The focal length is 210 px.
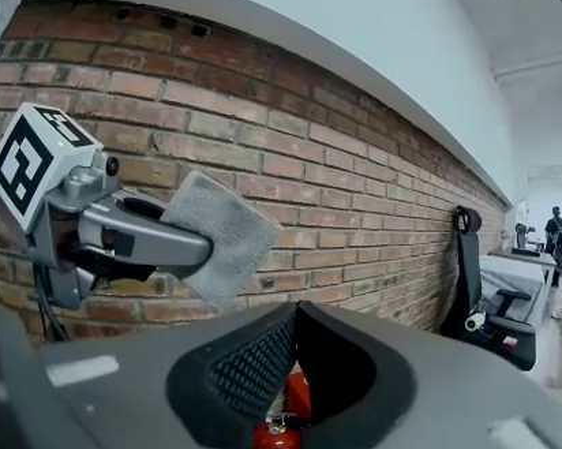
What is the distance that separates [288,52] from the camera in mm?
458

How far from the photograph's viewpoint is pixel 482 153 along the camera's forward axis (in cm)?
91.6

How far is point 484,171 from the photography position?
0.996 metres

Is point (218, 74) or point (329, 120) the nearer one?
point (218, 74)

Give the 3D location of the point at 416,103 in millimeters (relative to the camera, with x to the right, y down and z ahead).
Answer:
(436, -390, 515)

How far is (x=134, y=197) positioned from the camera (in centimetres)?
18.2

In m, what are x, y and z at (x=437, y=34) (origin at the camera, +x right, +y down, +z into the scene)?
(0.712, -0.874, 0.561)

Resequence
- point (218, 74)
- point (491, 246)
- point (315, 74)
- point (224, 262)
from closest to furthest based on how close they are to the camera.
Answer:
point (224, 262)
point (218, 74)
point (315, 74)
point (491, 246)

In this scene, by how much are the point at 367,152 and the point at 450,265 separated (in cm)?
109.4

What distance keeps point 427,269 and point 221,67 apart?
48.36 inches

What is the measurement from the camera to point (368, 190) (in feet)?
2.144

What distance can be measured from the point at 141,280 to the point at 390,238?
31.10 inches

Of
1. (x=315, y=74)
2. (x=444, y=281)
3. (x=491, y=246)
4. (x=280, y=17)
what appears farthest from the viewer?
(x=491, y=246)

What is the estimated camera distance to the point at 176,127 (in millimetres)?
385

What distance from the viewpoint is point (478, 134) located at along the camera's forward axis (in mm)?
858

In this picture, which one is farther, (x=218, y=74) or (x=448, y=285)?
(x=448, y=285)

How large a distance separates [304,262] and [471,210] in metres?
1.125

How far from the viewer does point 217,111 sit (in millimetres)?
415

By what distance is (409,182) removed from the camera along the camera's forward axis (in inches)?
30.06

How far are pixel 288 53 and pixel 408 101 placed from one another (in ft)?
1.349

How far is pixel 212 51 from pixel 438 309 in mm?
1709

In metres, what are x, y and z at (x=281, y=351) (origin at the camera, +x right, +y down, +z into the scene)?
(-0.001, 0.063, 0.096)

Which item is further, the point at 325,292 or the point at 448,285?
the point at 448,285
